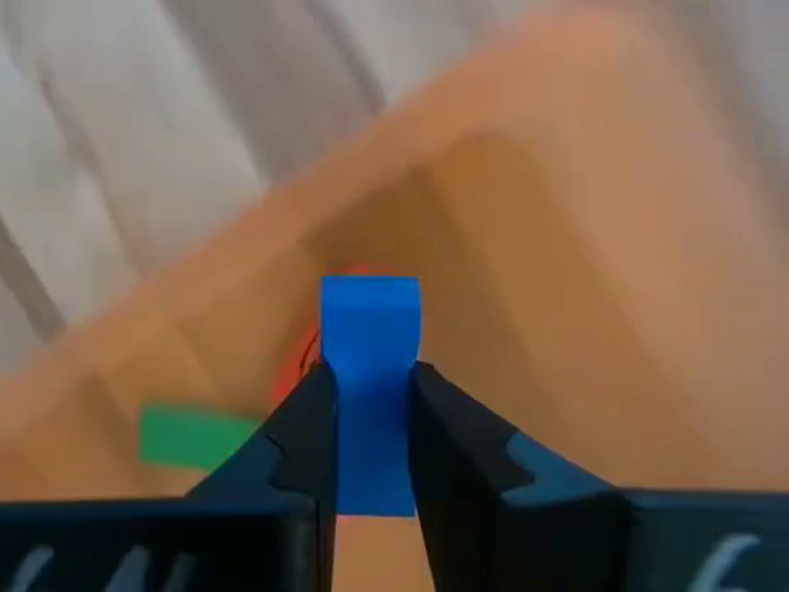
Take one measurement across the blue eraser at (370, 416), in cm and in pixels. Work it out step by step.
True size: about 4.5 cm
Edge pixels: (370, 277), (370, 515)
Size in the image = 515 - 277 = 238 px
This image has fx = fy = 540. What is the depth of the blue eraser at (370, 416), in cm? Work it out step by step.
Distance = focal length * true size / size in the image = 540 * 4.5 / 238 = 10.2 cm
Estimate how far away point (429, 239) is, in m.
0.167
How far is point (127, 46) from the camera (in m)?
0.169
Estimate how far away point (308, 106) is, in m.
0.165
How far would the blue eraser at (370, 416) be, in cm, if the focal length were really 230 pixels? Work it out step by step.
Distance = focal length * true size / size in the image = 230 * 4.5 / 238 = 4.3 cm
